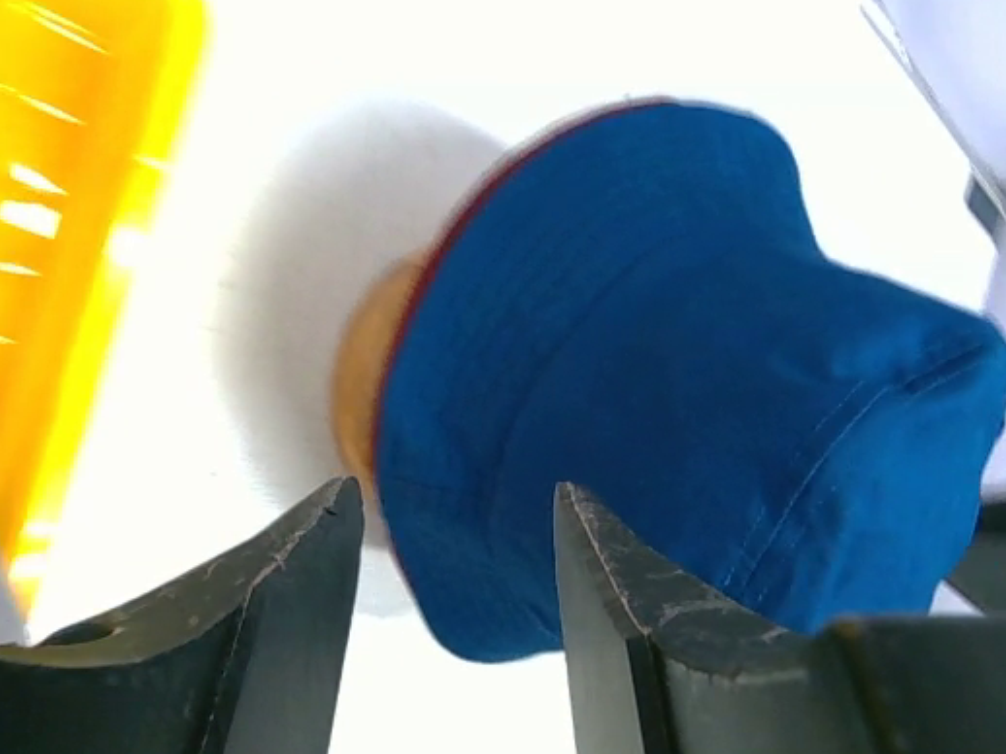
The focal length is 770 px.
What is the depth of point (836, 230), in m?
0.606
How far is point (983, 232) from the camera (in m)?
0.786
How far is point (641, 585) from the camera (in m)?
0.091
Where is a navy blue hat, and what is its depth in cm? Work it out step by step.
Pixel: (634, 327)
Endpoints: (380, 400), (1003, 339)
Apparent span = √((1003 - 380)² + (400 - 339)²) = 626 px
Physical span ≈ 18.9 cm
Distance from the camera = focal length × physical span / apparent span = 770 × 18.9 / 626 = 23.2 cm
